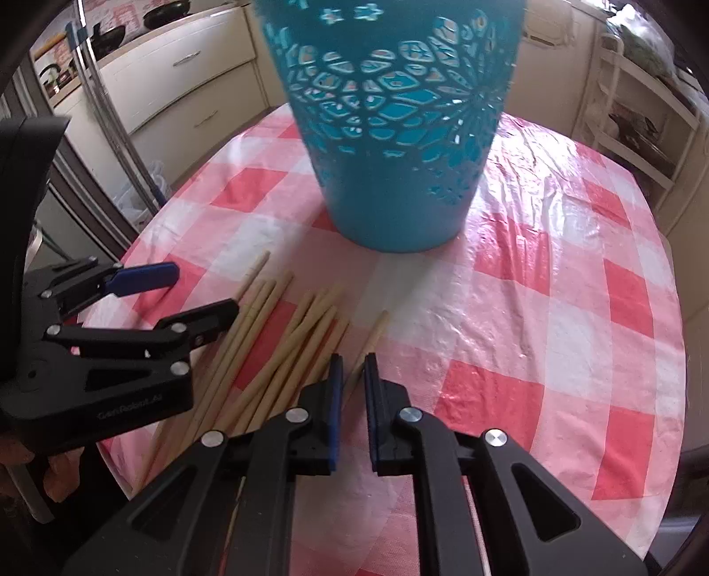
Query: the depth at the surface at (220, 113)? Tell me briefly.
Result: I'd estimate 965 mm.
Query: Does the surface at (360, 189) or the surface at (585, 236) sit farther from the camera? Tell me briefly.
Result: The surface at (585, 236) sits farther back.
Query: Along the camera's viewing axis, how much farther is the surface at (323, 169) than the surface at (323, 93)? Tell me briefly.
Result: About 48 mm further away.
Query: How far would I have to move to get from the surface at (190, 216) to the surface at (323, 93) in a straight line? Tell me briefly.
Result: That's roughly 185 mm.
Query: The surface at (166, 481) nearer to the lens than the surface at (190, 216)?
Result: yes
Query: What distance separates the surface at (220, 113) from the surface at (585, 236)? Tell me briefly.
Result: The distance is about 1420 mm.
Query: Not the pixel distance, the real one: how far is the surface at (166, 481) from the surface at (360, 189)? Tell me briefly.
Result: roughly 135 mm
